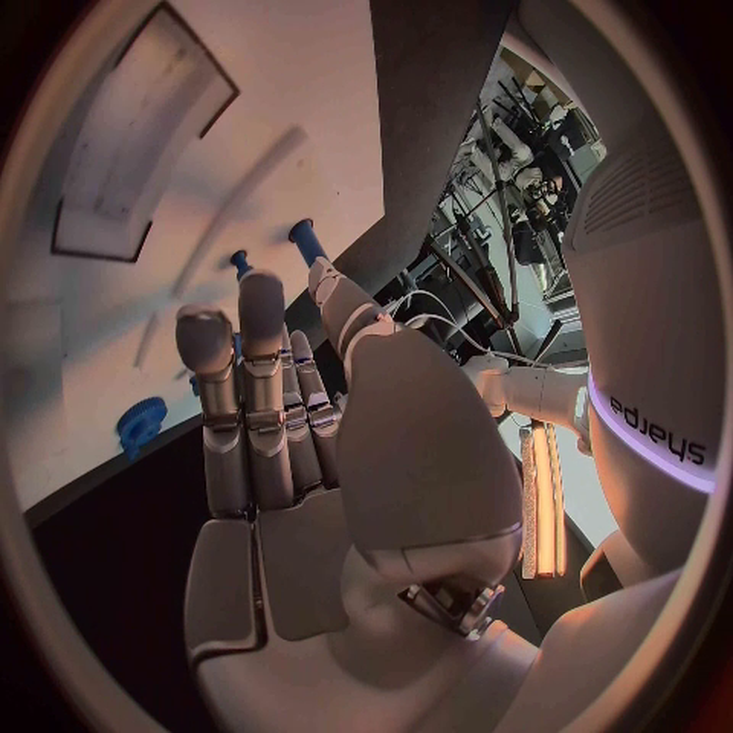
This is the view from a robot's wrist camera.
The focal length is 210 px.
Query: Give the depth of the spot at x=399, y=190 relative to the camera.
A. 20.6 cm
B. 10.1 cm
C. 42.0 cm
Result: A
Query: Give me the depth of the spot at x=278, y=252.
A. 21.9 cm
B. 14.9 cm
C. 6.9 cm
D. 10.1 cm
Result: B
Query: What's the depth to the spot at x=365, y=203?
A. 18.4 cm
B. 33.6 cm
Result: A
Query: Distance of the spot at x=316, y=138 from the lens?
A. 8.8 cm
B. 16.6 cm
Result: A
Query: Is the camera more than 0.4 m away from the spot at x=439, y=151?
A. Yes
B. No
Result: B
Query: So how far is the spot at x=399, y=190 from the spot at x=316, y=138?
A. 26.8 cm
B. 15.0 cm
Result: B
